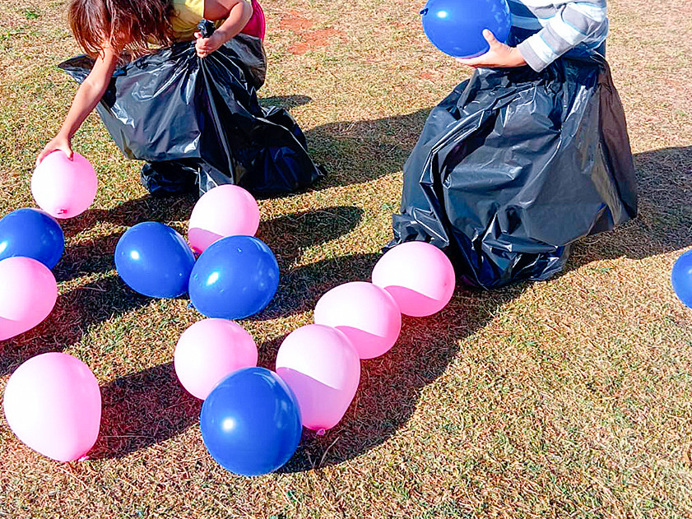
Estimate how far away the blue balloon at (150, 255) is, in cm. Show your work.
Edges: (114, 260), (195, 260)
Real span ~ 28.4 cm
Span in pixels = 195 - 114 = 81 px
Focal length ~ 860 px
Distance = focal length * real span / span in pixels = 860 * 28.4 / 81 = 301.5 cm
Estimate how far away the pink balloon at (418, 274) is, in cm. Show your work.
Edges: (371, 279), (455, 279)
Real span ~ 28.9 cm
Span in pixels = 455 - 371 = 84 px
Distance = focal length * real span / span in pixels = 860 * 28.9 / 84 = 295.9 cm
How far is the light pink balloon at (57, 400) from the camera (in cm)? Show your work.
Edges: (55, 352), (55, 460)
Real span ~ 29.8 cm
Span in pixels = 460 - 352 = 108 px
Distance = focal length * real span / span in pixels = 860 * 29.8 / 108 = 237.3 cm
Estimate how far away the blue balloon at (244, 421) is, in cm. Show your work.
Edges: (250, 367), (250, 476)
Real span ~ 29.0 cm
Span in pixels = 476 - 367 = 109 px
Distance = focal length * real span / span in pixels = 860 * 29.0 / 109 = 228.8 cm
